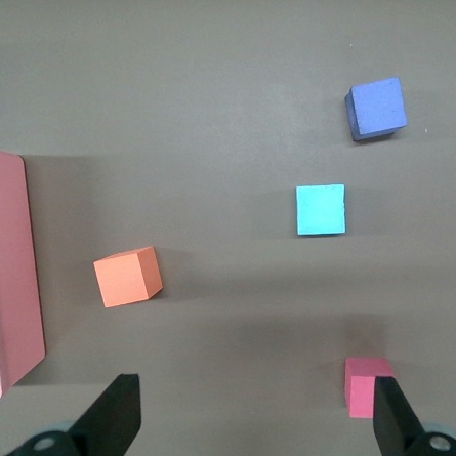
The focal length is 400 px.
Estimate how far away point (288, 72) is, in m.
0.535
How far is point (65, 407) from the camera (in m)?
0.599
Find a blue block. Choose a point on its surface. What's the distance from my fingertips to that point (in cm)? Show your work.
Where the fingertips would meet: at (259, 385), depth: about 16.4 cm
Blue block: at (375, 102), depth: about 47.7 cm
Forward = object depth - fingertip depth = 47.7 - 16.4 = 31.3 cm
Right of the fingertips: about 12.0 cm
Down from the fingertips: about -22.1 cm
Straight-line distance = sqrt(forward^2 + right^2 + down^2) = sqrt(31.3^2 + 12.0^2 + (-22.1)^2) = 40.2 cm
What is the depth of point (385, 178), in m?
0.548
